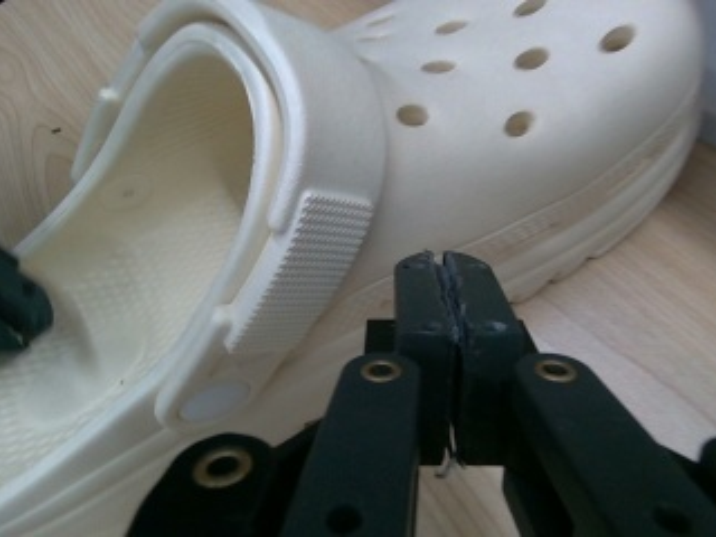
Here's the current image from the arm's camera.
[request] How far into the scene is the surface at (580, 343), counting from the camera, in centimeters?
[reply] Around 14.6 cm.
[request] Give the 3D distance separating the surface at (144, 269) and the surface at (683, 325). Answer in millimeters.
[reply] Around 175 mm.
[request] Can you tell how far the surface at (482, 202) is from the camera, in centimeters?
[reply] Around 11.9 cm.
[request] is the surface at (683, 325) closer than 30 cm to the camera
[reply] Yep.
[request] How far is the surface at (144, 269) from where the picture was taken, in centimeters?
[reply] Around 17.1 cm.
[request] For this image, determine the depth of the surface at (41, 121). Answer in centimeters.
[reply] Around 27.4 cm.
